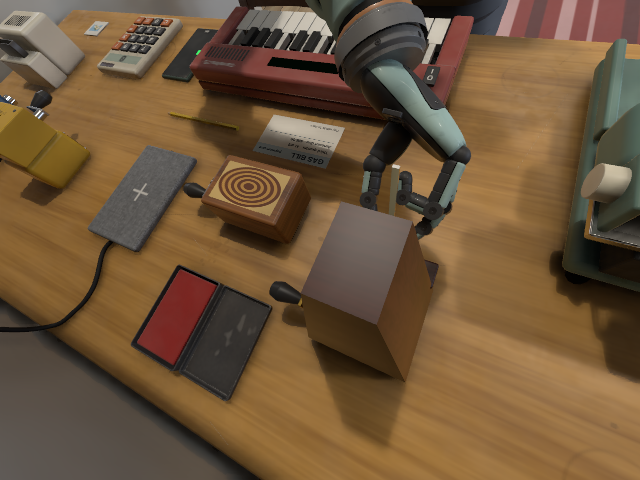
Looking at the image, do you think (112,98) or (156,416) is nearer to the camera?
(156,416)

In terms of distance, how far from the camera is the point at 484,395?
10.27 inches

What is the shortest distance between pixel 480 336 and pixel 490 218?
0.443ft

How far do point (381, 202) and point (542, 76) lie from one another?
290 mm

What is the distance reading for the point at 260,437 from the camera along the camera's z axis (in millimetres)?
284

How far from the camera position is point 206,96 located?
20.03 inches

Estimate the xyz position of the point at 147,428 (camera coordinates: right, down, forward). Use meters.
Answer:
(-0.182, 0.199, 0.291)

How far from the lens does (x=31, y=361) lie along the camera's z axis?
1.042 feet

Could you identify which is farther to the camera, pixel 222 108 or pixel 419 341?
pixel 222 108

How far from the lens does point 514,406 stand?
9.98 inches

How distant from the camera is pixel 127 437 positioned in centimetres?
26.4

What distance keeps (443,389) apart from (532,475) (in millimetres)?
88

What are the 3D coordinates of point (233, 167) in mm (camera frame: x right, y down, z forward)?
(-109, -92, 350)

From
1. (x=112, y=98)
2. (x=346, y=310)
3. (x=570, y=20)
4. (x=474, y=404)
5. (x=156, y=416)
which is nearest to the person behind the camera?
(x=346, y=310)

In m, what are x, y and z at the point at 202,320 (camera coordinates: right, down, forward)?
(-0.141, 0.097, 0.331)

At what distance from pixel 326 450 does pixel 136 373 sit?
0.243 meters

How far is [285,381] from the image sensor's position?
0.299 meters

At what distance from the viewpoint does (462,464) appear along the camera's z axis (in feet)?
0.805

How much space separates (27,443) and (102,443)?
0.051m

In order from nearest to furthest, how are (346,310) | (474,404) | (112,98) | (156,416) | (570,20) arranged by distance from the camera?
(346,310)
(474,404)
(156,416)
(112,98)
(570,20)

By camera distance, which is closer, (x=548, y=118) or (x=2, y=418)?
(x=2, y=418)

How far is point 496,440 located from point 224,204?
1.184 ft

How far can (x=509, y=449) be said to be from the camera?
24.3cm
